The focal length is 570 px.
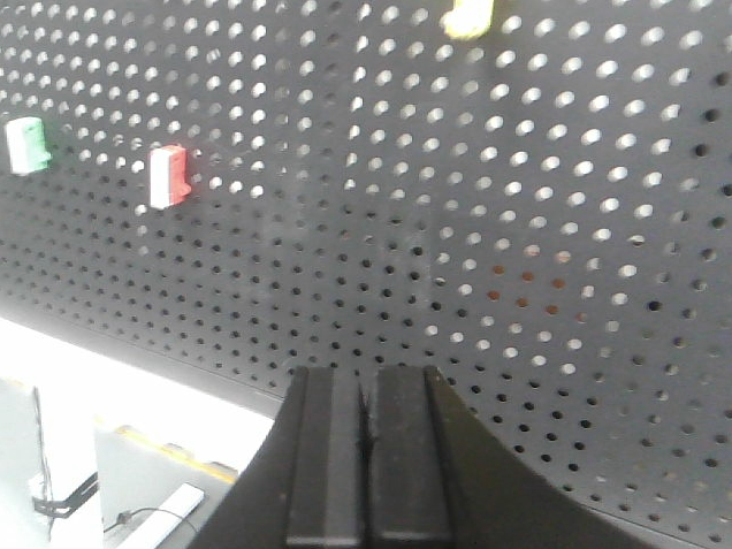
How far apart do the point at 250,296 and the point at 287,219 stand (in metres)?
0.067

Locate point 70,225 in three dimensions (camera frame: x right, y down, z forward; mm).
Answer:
(-228, -38, 444)

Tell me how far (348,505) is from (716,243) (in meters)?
0.269

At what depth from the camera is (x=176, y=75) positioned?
1.189ft

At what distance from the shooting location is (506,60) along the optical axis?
284 mm

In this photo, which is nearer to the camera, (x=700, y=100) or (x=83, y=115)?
(x=700, y=100)

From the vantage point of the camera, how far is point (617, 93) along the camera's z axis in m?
0.271

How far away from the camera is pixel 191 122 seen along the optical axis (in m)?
0.369

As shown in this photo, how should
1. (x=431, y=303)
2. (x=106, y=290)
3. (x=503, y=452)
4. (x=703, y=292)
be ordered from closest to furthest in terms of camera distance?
(x=503, y=452), (x=703, y=292), (x=431, y=303), (x=106, y=290)

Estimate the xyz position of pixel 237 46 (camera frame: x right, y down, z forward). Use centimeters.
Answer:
(-7.7, -13.7, 33.9)

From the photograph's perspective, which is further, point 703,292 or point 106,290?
point 106,290

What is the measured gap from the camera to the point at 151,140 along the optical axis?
15.20 inches

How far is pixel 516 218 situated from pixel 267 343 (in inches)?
7.75

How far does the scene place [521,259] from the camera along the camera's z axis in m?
0.314

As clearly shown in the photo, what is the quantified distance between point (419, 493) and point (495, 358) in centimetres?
27.3

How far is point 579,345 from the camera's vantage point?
0.318m

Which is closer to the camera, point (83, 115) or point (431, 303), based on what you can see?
point (431, 303)

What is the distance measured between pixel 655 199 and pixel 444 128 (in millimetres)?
111

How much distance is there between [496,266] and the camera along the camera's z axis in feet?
1.052

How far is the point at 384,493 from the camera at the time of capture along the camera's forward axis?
7.7cm

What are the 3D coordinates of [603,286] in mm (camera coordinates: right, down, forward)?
(125, 6, 302)

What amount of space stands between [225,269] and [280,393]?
0.321 feet

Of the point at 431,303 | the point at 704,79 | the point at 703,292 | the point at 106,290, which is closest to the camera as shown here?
the point at 704,79
